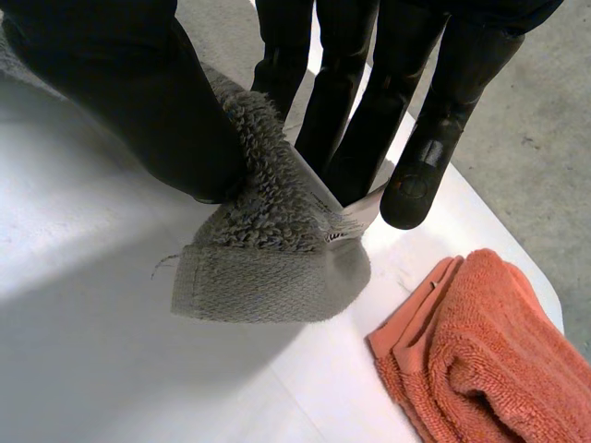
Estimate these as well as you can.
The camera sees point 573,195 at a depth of 54.8 cm.
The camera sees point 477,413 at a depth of 20.6 cm.
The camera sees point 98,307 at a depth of 15.7 cm.
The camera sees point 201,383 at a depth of 16.6 cm.
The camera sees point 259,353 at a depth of 19.3 cm.
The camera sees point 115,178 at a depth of 19.7 cm.
